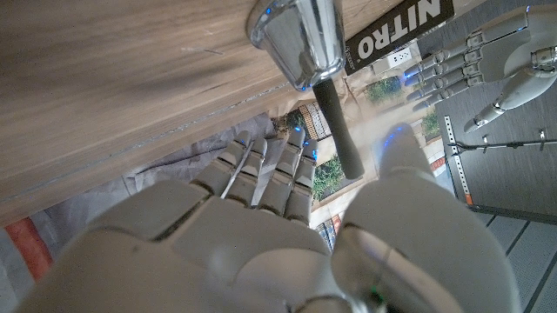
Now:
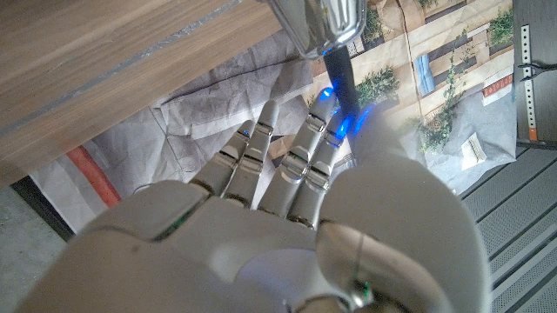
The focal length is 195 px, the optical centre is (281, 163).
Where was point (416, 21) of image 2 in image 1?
[370, 114]
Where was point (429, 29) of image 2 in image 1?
[380, 121]
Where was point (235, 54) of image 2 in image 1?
[219, 131]
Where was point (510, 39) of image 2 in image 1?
[438, 131]
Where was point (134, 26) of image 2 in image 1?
[135, 133]
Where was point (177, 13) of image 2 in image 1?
[176, 121]
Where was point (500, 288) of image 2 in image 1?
out of view
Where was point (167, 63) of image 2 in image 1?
[154, 146]
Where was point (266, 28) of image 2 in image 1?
[249, 114]
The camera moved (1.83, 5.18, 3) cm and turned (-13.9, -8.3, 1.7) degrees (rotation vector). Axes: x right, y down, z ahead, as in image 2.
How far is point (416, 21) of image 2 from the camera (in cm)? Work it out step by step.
Same point in image 1: (370, 114)
Lens distortion: small, but non-square pixels can throw off triangulation
Depth ≈ 60.9 cm
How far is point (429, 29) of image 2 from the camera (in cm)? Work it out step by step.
Same point in image 1: (380, 121)
Lens distortion: small, but non-square pixels can throw off triangulation
Depth ≈ 62.7 cm
